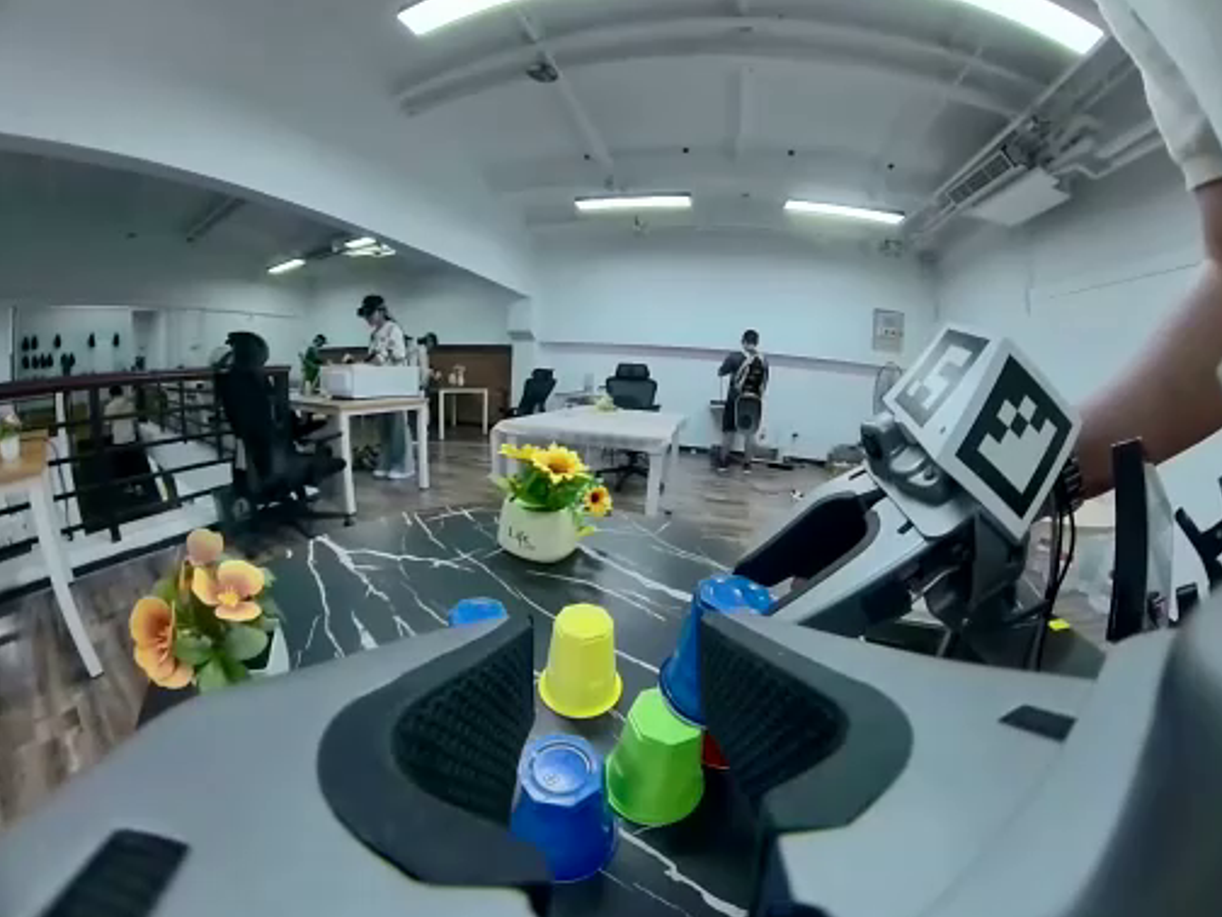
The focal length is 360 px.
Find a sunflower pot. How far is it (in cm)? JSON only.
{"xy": [534, 537], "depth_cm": 52.4}
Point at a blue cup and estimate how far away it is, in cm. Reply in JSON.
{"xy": [723, 593], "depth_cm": 19.8}
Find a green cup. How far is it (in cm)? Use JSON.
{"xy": [653, 765], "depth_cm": 18.2}
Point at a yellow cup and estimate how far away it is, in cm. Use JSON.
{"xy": [578, 682], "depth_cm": 27.1}
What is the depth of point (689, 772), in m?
0.19
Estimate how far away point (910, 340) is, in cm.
408.8
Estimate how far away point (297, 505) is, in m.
1.80
